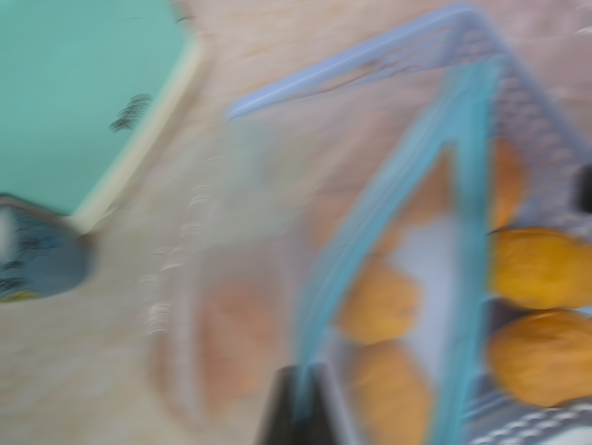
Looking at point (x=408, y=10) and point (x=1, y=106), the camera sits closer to point (x=1, y=106).
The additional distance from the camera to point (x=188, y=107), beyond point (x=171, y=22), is 6 cm.
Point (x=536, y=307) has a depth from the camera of 24 cm.
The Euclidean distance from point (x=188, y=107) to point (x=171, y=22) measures 9 cm.
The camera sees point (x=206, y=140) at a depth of 36 cm.
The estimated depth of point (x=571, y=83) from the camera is 33 cm.
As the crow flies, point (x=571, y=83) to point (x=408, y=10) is 21 cm.
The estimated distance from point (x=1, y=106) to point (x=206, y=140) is 18 cm.
